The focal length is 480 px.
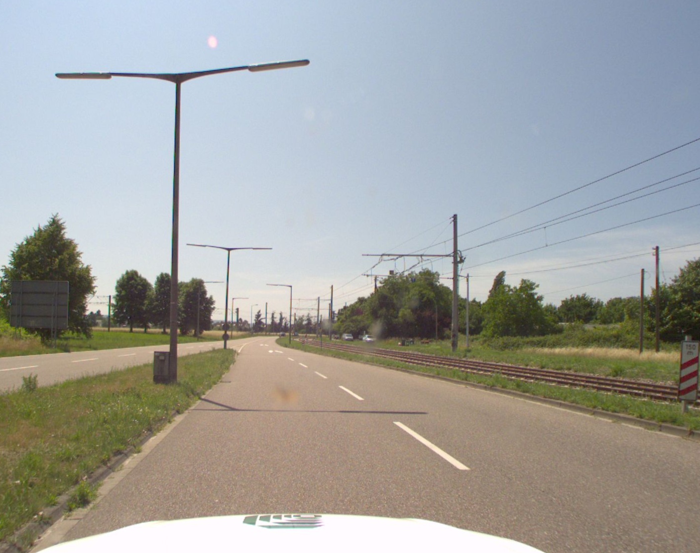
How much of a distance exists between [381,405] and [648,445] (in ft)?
15.3

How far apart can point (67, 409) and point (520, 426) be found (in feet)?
24.3

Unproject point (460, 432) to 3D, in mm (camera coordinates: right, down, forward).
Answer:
(1636, 2357, 7495)

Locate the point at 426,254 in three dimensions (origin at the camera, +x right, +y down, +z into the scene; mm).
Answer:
(5384, -1485, 38060)

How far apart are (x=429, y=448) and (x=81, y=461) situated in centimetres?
427

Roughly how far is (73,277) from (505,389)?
32081 millimetres

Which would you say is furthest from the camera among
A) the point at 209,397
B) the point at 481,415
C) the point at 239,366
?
the point at 239,366

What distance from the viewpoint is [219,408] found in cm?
948

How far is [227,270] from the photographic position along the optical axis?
133 ft

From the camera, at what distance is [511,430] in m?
7.77

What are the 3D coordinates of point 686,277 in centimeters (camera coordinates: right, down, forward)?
(3583, 57, 5929)

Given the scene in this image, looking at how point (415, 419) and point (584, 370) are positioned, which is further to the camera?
point (584, 370)

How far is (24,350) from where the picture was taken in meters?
23.8

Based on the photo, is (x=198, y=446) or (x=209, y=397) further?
(x=209, y=397)

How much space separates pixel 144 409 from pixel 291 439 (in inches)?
119

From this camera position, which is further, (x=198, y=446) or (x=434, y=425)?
(x=434, y=425)

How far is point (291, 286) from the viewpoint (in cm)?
7081

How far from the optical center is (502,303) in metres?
62.3

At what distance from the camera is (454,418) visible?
28.9 feet

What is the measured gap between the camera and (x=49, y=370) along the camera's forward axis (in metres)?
16.5

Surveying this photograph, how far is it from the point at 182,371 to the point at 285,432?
994cm

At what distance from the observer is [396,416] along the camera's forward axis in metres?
8.82

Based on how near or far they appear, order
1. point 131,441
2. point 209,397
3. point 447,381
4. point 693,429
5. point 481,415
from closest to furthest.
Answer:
point 131,441 → point 693,429 → point 481,415 → point 209,397 → point 447,381
